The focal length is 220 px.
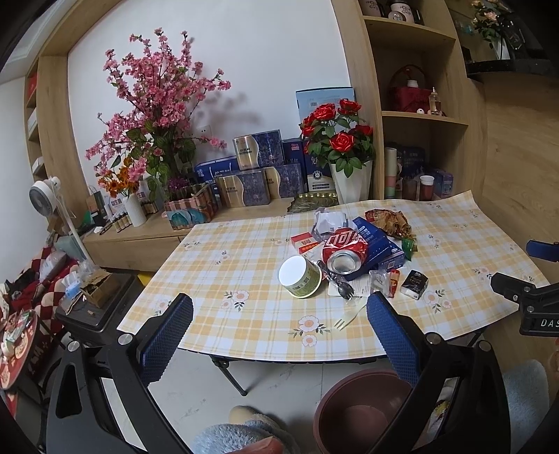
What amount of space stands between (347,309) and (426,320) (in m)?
0.17

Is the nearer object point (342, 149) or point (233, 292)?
point (233, 292)

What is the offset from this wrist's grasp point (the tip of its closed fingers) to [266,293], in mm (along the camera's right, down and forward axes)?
(-25, 100, 334)

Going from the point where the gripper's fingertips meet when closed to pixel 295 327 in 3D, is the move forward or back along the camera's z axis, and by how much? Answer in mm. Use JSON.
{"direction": "forward", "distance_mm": 243}

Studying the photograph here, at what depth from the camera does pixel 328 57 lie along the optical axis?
764 millimetres

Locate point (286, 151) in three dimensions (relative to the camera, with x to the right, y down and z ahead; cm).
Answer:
(4.0, -37.6, 94.7)

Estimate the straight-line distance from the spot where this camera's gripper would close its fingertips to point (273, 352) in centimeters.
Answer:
26.6

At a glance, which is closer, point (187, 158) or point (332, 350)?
point (332, 350)

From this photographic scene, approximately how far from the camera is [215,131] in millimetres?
1041

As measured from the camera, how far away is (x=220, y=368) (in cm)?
51.2

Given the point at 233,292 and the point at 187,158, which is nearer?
the point at 233,292

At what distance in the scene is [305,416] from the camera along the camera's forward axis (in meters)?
0.54

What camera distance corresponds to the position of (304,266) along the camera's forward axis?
0.40 metres

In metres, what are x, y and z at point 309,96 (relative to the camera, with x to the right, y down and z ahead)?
(0.141, -0.611, 0.821)

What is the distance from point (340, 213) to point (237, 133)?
81.0 cm

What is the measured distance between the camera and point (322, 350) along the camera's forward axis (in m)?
0.32

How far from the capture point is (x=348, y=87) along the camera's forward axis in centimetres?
76.9

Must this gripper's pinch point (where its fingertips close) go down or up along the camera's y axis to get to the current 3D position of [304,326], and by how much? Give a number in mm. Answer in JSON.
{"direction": "down", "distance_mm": 140}

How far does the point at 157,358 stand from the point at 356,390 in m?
0.55

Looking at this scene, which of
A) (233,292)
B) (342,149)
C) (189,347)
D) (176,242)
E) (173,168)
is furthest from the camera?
(173,168)

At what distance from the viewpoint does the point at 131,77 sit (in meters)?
0.83

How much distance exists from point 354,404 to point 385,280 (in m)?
0.44

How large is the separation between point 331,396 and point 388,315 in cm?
42.1

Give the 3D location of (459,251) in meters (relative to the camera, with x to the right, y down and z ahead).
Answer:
(0.503, 0.053, 0.438)

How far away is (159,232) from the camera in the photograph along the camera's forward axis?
972 millimetres

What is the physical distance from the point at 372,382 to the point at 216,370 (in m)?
0.65

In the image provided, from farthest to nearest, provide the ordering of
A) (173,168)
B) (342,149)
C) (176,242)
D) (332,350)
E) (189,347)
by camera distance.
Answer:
(173,168) → (176,242) → (342,149) → (189,347) → (332,350)
